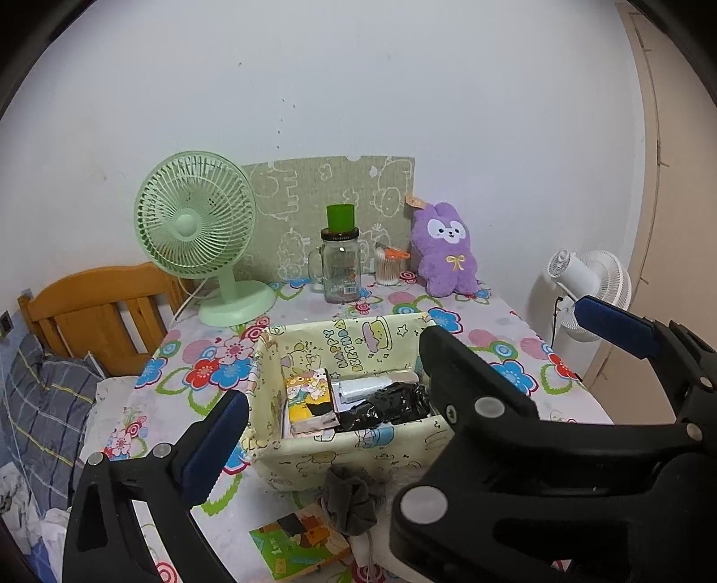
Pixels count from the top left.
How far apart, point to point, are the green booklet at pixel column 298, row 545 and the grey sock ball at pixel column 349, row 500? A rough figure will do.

~0.07 m

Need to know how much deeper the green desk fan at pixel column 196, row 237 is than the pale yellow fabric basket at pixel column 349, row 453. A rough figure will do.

~0.16 m

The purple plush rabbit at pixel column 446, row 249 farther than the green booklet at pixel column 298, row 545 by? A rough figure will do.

~0.38 m

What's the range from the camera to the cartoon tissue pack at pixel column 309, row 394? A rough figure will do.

~0.28 m

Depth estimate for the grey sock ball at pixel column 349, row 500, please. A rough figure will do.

~0.17 m

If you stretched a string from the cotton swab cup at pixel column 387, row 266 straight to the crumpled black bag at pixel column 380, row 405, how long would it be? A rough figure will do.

~0.37 m

